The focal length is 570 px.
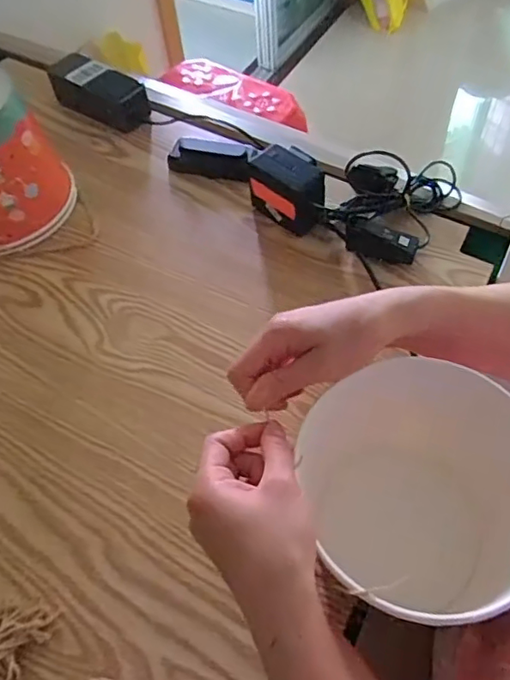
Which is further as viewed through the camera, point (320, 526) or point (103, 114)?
point (103, 114)

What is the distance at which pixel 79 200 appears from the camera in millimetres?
672

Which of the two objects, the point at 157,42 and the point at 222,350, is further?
the point at 157,42

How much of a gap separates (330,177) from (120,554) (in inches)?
18.16

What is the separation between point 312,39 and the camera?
208.2 centimetres

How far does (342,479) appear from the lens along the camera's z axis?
0.484m

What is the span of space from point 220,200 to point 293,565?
1.523ft

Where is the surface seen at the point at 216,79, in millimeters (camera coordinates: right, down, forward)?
(-70, -510, 1076)

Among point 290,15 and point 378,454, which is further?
point 290,15

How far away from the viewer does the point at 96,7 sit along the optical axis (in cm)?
130.3

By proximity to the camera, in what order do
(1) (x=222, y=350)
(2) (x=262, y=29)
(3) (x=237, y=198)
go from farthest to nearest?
(2) (x=262, y=29) > (3) (x=237, y=198) > (1) (x=222, y=350)

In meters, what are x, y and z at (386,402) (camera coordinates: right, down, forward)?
(0.119, 0.054, 0.499)

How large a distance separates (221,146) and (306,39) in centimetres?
169.8

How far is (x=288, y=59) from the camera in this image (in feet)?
6.806

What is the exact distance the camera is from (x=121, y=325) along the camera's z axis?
1.912ft

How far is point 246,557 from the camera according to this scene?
0.318m

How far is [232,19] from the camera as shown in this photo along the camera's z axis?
90.51 inches

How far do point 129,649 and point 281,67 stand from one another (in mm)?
2092

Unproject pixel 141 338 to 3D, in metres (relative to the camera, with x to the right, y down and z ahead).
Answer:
(-0.106, -0.005, 0.572)

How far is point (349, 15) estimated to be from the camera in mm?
2096

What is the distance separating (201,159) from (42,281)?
0.228m

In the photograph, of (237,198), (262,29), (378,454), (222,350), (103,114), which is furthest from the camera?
(262,29)

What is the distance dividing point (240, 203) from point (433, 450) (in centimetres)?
35.5
